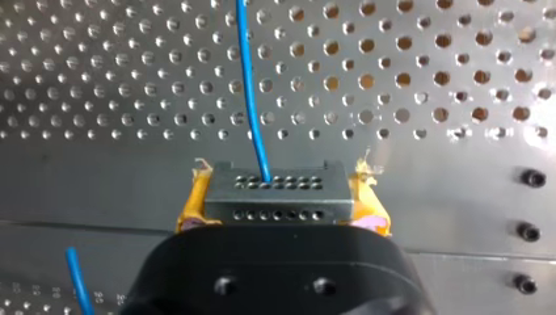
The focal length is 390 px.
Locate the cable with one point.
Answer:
(253, 99)

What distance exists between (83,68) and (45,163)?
79 mm

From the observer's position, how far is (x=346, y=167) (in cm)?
24.0

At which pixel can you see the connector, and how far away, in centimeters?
[274, 192], 11.4 centimeters

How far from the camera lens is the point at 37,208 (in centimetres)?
30.4

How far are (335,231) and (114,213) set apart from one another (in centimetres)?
24.2

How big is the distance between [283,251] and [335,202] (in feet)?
0.113

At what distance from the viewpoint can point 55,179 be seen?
0.295 meters

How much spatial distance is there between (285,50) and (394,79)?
0.066 metres

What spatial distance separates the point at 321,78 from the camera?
23.4 cm

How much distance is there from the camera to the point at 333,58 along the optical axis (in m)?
0.231

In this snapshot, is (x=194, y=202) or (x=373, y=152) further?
(x=373, y=152)

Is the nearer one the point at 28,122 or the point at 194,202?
the point at 194,202

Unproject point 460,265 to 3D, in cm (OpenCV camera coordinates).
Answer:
(10.8, 6.1, 23.2)

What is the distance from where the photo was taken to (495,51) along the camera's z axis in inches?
8.24

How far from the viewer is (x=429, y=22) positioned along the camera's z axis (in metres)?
0.215

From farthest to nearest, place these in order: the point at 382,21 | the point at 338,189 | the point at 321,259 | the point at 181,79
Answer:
the point at 181,79
the point at 382,21
the point at 338,189
the point at 321,259

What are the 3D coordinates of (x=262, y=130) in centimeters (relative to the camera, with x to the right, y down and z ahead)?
(-0.9, -2.0, 24.9)

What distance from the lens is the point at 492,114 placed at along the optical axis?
0.215 meters
